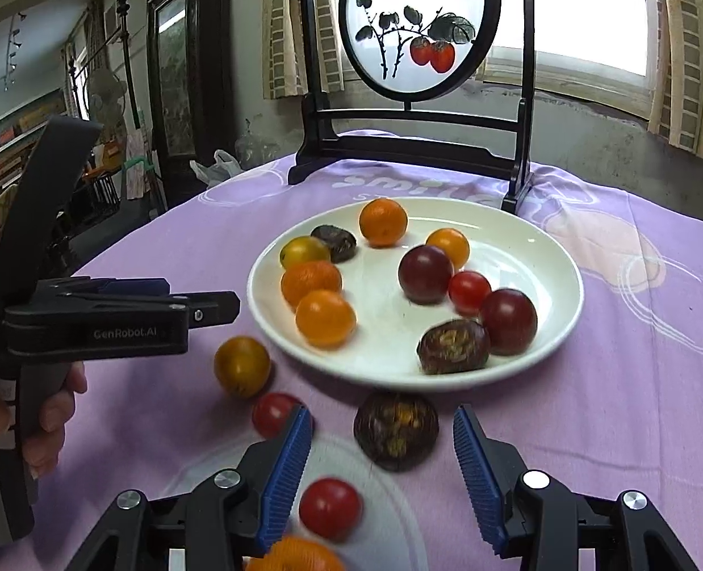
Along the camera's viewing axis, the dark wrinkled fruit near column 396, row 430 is 15.7 cm out.
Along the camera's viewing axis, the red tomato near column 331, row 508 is 12.8 cm out.
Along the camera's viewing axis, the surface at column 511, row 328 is 18.6 cm out.
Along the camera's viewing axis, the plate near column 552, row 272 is 25.0 cm out.
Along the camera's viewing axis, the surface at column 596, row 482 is 13.0 cm out.
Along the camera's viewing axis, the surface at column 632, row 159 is 71.5 cm out.
